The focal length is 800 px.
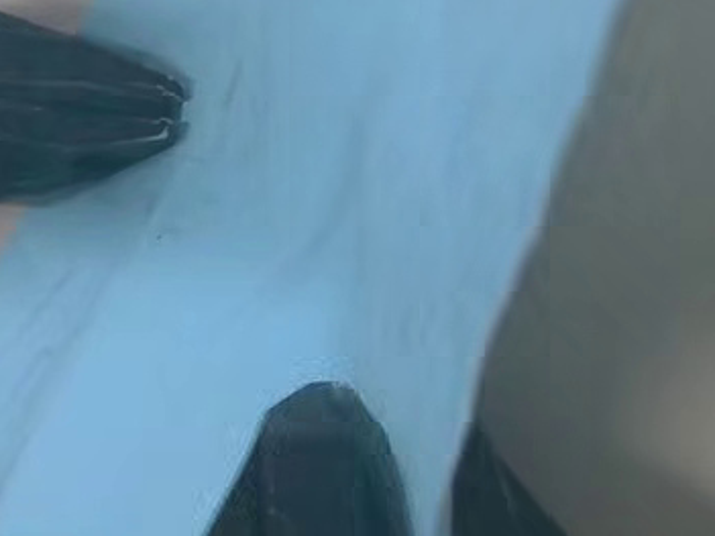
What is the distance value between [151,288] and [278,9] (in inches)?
2.01

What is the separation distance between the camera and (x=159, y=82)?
13.8 cm

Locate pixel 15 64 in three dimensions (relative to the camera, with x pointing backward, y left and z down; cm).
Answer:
(-13.1, 5.7, -3.4)

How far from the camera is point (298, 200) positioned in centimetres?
12.2

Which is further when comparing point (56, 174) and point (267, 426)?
point (56, 174)

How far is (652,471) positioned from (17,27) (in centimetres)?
11.9

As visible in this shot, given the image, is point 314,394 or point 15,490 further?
point 15,490

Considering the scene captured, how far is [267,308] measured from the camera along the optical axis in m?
0.120

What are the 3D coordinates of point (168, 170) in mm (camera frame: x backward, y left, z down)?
(-140, 34, -17)

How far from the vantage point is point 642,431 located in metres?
0.085

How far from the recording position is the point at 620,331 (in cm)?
8.7

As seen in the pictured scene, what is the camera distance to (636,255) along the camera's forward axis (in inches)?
3.46

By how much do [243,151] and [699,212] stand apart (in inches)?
2.82

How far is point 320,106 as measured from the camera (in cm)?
12.3

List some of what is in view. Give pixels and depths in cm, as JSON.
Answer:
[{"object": "paper", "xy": [351, 139], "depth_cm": 11.9}]

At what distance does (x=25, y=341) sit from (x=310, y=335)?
0.068 metres

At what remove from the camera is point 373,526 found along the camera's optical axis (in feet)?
0.223

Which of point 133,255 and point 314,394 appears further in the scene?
point 133,255
